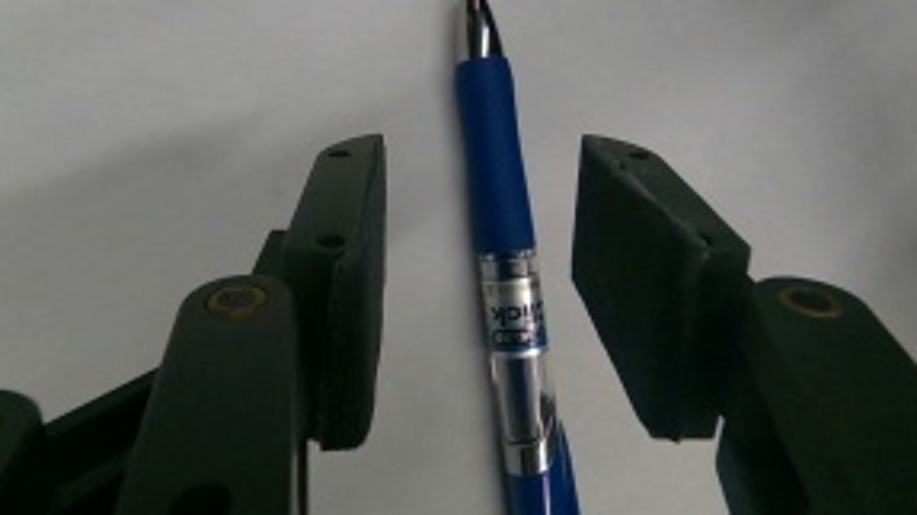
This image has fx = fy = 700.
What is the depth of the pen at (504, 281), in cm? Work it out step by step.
Physical span ≈ 1.1 cm
Endpoints: (481, 285), (538, 276)
Span in the image = √((538 - 481)² + (285 - 276)²) = 58 px
Distance from the camera = focal length × physical span / span in the image = 700 × 1.1 / 58 = 13.3 cm
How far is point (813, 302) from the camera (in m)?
0.074
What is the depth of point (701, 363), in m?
0.079
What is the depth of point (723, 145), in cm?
18.1
